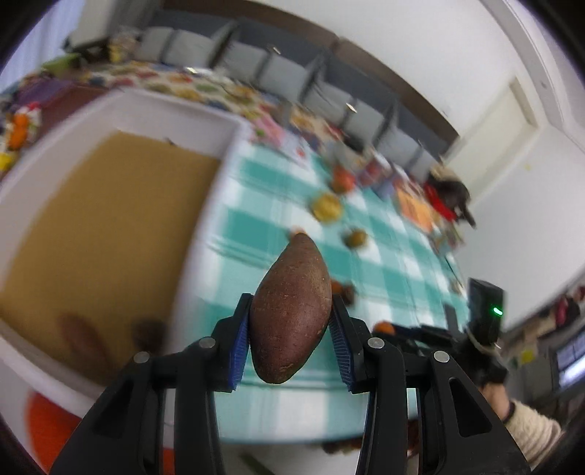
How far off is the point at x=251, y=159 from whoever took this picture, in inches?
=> 19.7
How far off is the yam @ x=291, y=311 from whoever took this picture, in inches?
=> 3.7
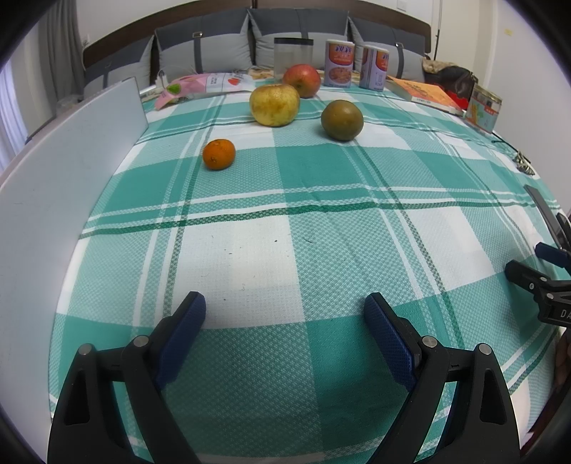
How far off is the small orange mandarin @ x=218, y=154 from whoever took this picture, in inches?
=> 7.1
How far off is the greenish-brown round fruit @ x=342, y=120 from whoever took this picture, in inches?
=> 7.8
